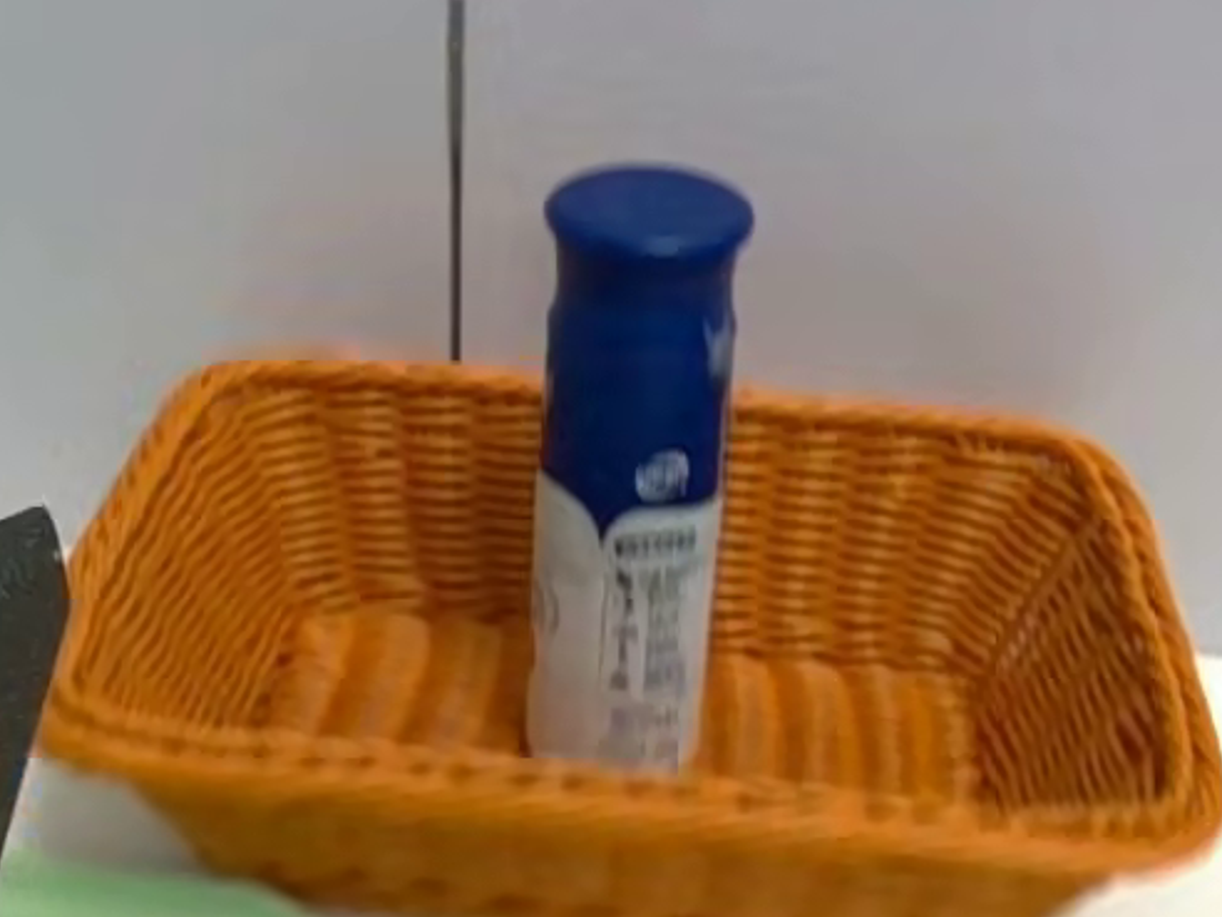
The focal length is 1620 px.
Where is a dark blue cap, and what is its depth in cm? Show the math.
Location: (634, 212)
Edge pixels: (548, 202), (750, 227)
Apparent span = √((750 - 548)² + (227 - 202)²) = 204 px
Physical span ≈ 4.7 cm
Depth = focal length × physical span / apparent span = 1620 × 4.7 / 204 = 37.3 cm
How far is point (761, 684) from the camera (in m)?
0.527
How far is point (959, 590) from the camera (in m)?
0.515
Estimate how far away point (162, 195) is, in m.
0.506
